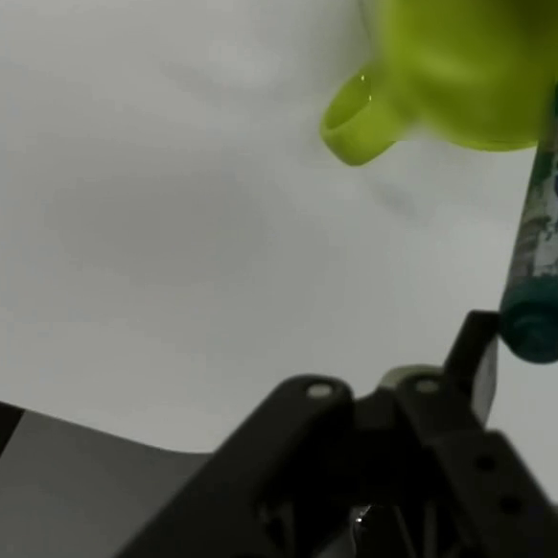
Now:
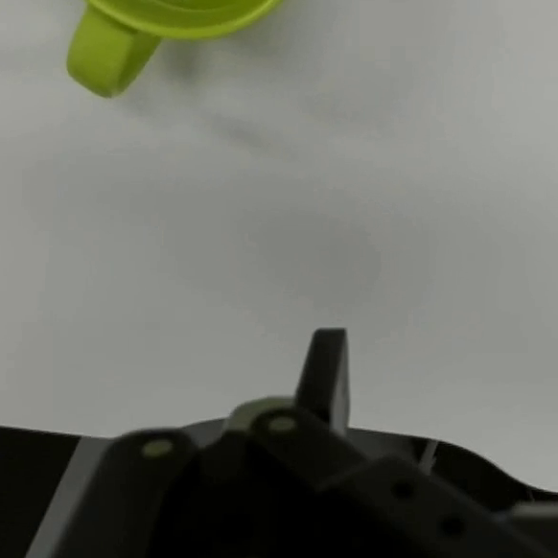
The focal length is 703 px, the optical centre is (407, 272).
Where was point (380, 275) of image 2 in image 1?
hidden
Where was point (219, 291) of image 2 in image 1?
[321, 335]
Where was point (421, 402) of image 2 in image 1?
hidden
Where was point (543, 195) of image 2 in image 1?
out of view
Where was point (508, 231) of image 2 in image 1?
out of view
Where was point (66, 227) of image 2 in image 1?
[205, 249]
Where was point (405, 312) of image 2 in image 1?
hidden
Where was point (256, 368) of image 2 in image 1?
hidden
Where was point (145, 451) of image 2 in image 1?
on the gripper
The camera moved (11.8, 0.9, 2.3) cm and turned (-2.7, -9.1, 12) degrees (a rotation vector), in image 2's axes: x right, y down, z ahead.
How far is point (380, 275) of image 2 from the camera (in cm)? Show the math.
Same point in image 1: hidden, so can't triangulate
Depth by eye: about 37.1 cm
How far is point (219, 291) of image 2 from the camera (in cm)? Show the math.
Same point in image 1: (321, 335)
Lens distortion: small
Without the rotation = (321, 335) rotated by (2.7, 9.1, -12) degrees = (444, 306)
Shift in x = 444 - 219 = 225 px
Pixels from centre = 444 - 407 = 37 px
Depth = (focal length * move right - pixels from centre * move ahead) / shift = (703 * 11.8 - 37 * 2.3) / 225 = (8295.4 - 85.1) / 225 = 8210.3 / 225 = 36.5 cm
